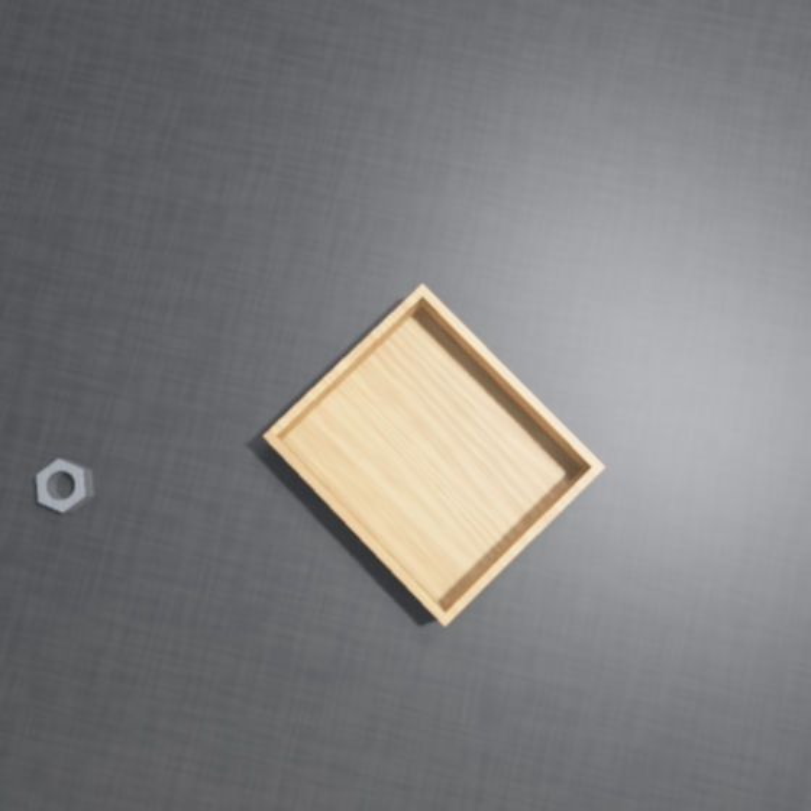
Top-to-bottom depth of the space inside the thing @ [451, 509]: 0.032 metres
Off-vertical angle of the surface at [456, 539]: 90 deg
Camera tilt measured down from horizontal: 84 deg
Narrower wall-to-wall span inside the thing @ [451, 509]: 0.137 metres
